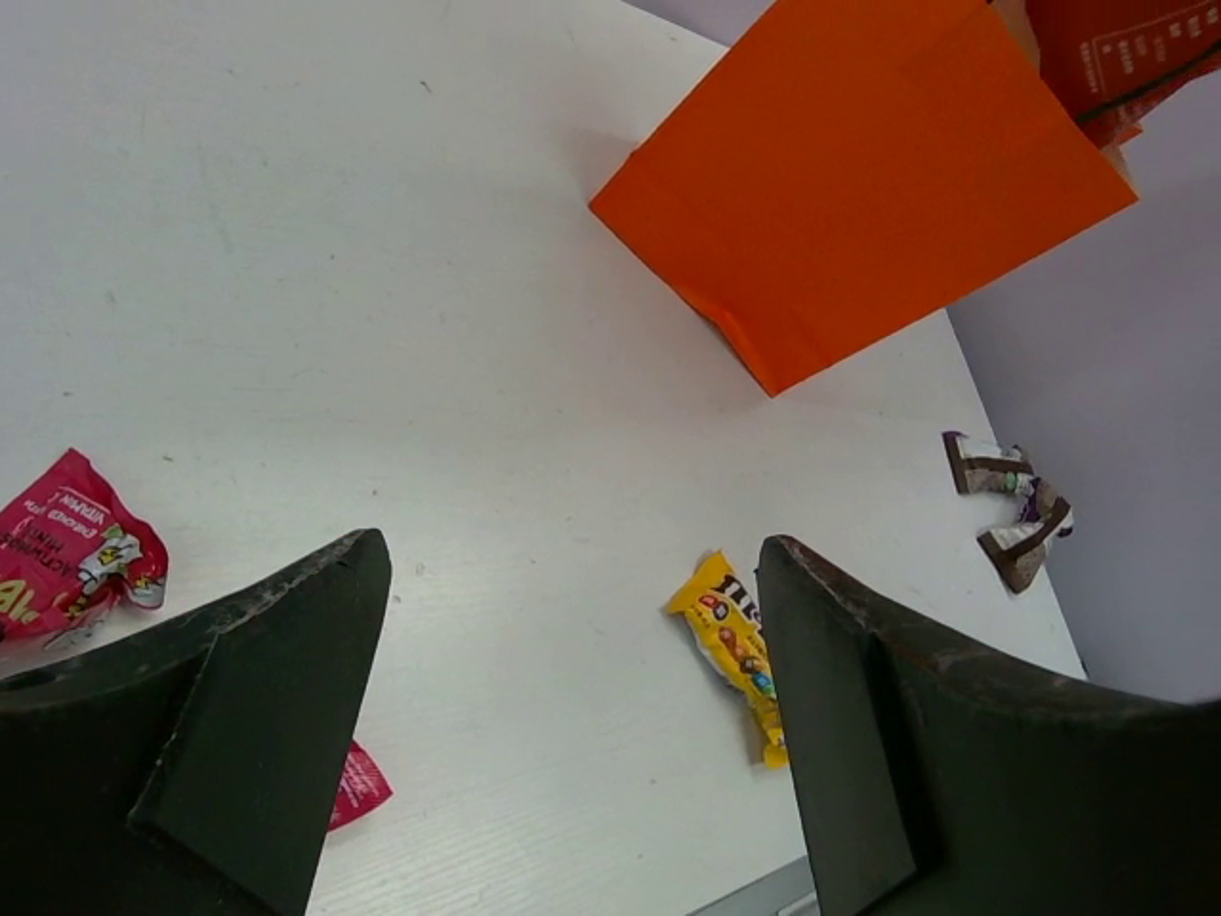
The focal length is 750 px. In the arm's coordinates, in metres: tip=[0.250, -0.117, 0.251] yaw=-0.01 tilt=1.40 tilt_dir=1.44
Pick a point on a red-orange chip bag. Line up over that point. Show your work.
Red-orange chip bag: at (79, 554)
Where the gripper would land: (279, 708)
Error right in the image ≈ -0.088 m
Error up in the image ≈ 0.046 m
Image right, in the arm's axes = (cos(yaw), sin(yaw)) = (cos(-0.01), sin(-0.01)) = (1.000, -0.010)
Image up, in the arm's axes = (-sin(yaw), cos(yaw)) = (0.010, 1.000)
Move = error right · image right + error up · image up = -0.088 · (1.000, -0.010) + 0.046 · (0.010, 1.000) = (-0.088, 0.047) m
Goal = tip + move = (0.250, -0.117) + (-0.088, 0.047) = (0.162, -0.070) m
Distance to move = √((-0.088)² + 0.047²) = 0.100 m
Already lined up (within 0.02 m)? 0.100 ≥ 0.02, so no
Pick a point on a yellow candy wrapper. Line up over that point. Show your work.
Yellow candy wrapper: at (714, 600)
Where the gripper would land: (279, 708)
Error right in the image ≈ 0.233 m
Error up in the image ≈ 0.082 m
Image right, in the arm's axes = (cos(yaw), sin(yaw)) = (cos(-0.01), sin(-0.01)) = (1.000, -0.010)
Image up, in the arm's axes = (-sin(yaw), cos(yaw)) = (0.010, 1.000)
Move = error right · image right + error up · image up = 0.233 · (1.000, -0.010) + 0.082 · (0.010, 1.000) = (0.234, 0.080) m
Goal = tip + move = (0.250, -0.117) + (0.234, 0.080) = (0.484, -0.037) m
Distance to move = √(0.234² + 0.080²) = 0.247 m
Already lined up (within 0.02 m)? 0.247 ≥ 0.02, so no
